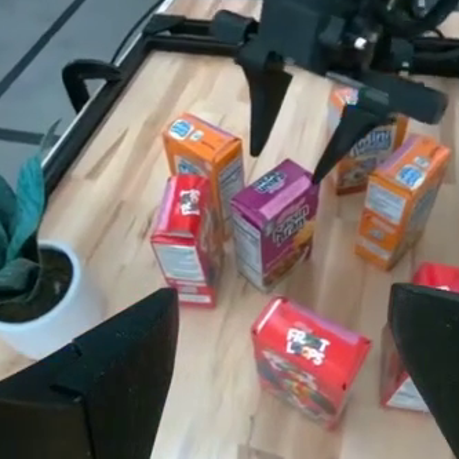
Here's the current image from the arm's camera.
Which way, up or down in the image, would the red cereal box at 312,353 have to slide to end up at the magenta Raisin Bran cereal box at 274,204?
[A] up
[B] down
[A]
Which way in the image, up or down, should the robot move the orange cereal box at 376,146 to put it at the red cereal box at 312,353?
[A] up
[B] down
[B]
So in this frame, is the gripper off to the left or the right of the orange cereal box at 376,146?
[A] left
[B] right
[A]
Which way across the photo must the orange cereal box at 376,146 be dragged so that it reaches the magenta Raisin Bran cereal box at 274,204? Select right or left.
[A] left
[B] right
[A]
